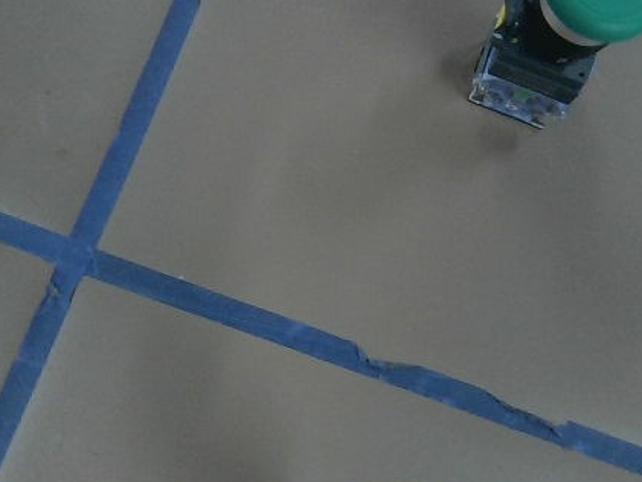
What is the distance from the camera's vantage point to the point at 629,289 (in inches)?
10.51

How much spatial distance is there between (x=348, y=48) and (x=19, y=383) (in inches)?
6.70

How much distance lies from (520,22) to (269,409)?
15.7 centimetres

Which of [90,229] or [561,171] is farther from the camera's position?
[561,171]

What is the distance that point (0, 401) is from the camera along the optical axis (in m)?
0.240

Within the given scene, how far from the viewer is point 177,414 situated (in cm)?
24.4

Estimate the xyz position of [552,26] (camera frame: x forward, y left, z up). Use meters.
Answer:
(0.220, -0.072, 0.066)

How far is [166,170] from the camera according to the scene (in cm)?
26.1

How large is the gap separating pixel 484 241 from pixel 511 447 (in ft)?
0.251

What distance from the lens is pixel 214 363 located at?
9.77 inches

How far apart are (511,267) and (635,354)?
0.057 meters

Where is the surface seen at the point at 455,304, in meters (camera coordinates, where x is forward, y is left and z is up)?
(0.260, -0.050, -0.023)

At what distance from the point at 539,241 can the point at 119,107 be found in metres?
0.164

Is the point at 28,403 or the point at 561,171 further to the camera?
the point at 561,171

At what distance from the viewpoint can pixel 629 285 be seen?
0.267m

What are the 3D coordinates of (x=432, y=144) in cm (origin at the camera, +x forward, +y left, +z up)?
(27.2, -4.3, 3.7)

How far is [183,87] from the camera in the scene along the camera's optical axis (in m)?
0.268

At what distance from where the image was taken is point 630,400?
25.8 cm

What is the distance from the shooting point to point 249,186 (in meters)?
0.263

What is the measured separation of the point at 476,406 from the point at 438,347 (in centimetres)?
2.5
